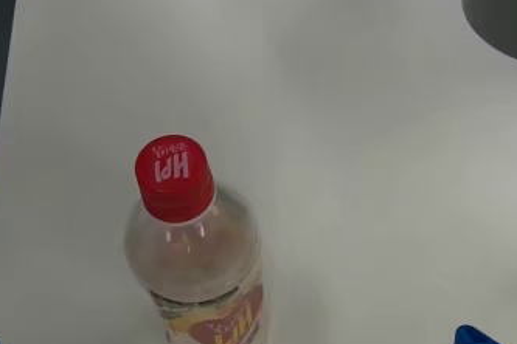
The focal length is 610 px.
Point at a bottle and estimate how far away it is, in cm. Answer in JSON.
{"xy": [207, 278], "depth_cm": 28.0}
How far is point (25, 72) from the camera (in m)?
0.572
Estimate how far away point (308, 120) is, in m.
0.524
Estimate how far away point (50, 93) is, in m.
0.555
